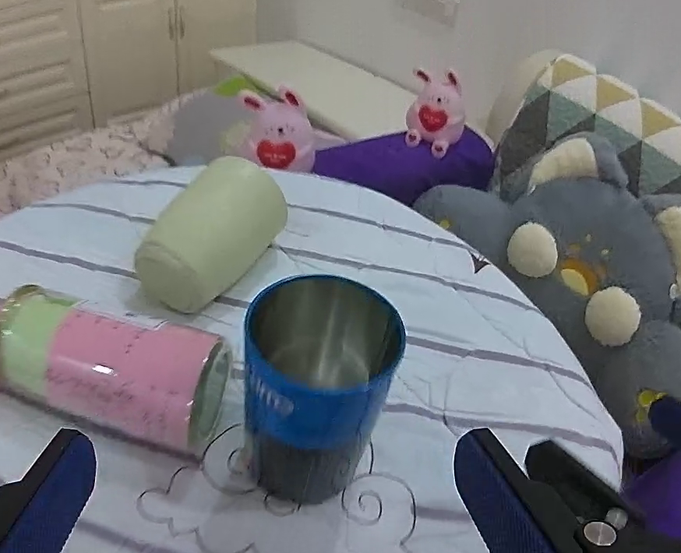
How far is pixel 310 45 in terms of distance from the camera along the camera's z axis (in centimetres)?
173.3

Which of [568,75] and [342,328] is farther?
[568,75]

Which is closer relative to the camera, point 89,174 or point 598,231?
point 598,231

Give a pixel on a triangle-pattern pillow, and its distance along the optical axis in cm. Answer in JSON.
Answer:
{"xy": [672, 153], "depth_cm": 72.9}

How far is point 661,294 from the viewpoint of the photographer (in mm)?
655

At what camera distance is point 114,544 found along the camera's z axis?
7.80 inches

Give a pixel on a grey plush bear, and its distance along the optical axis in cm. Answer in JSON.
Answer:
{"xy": [592, 286], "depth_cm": 71.1}

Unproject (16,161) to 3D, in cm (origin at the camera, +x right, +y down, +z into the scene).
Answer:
(-99.4, -37.9, 122.3)

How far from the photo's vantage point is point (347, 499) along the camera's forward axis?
0.242 meters

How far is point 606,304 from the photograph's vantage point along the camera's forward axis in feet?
2.240

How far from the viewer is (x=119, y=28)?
5.159 feet

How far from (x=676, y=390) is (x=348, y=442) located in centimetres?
63.0

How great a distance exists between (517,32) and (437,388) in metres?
1.110

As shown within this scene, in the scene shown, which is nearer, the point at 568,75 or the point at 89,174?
the point at 568,75

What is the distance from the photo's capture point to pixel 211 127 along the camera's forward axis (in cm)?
116.9

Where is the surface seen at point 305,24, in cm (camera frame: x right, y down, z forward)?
(-10.7, -99.5, 171.0)

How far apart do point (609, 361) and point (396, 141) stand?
54.4cm

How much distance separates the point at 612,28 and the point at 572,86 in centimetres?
22.5

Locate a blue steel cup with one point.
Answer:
(316, 387)

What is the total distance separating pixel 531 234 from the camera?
2.558 ft

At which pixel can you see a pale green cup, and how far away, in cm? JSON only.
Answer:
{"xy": [208, 234], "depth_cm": 30.8}

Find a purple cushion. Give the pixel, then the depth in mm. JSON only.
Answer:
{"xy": [407, 160], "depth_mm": 847}
